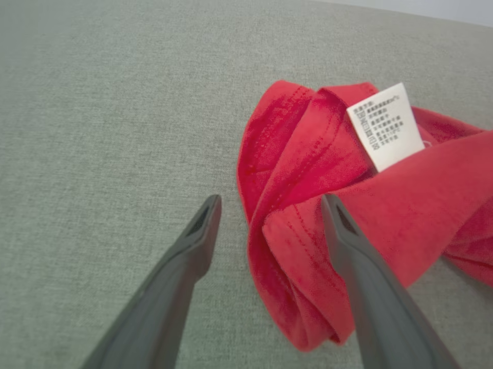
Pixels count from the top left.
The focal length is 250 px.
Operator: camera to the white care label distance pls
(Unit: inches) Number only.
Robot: 4.4
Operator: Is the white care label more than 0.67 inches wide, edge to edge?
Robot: yes
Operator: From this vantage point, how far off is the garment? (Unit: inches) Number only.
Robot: 4.0
